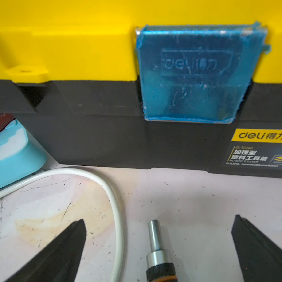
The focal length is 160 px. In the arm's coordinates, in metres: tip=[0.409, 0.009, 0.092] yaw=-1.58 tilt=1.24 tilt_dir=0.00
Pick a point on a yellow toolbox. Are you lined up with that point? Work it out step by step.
Yellow toolbox: at (153, 43)
Spot straight below the gripper: (159, 251)
Offset right in the picture ≈ -0.001 m
Offset up in the picture ≈ 0.059 m
Picture right, in the arm's axes = (cos(yaw), sin(yaw)) = (cos(-1.58), sin(-1.58)) = (-0.009, -1.000)
Picture up, in the arm's axes = (-sin(yaw), cos(yaw)) = (1.000, -0.009)
Move = offset right * picture right + offset up * picture up = -0.001 * (-0.009, -1.000) + 0.059 * (1.000, -0.009) = (0.059, 0.000) m
Goal = tip + move = (0.409, 0.009) + (0.059, 0.000) = (0.468, 0.009) m
Length of the move = sqrt(0.059^2 + 0.000^2) = 0.059 m
Lined up (within 0.02 m)? 0.059 >= 0.02, so no
